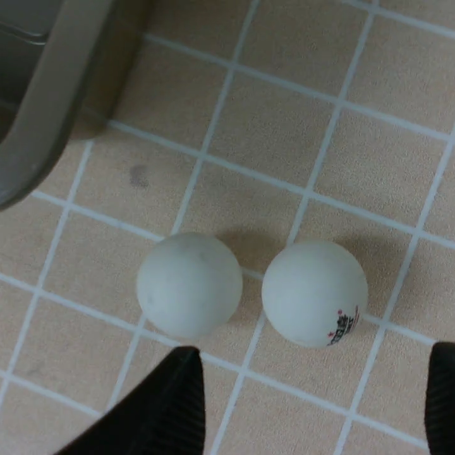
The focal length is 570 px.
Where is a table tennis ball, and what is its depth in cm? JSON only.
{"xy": [313, 286], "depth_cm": 19.8}
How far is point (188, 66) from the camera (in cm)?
24.3
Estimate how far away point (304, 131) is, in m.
0.237
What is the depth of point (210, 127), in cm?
24.1
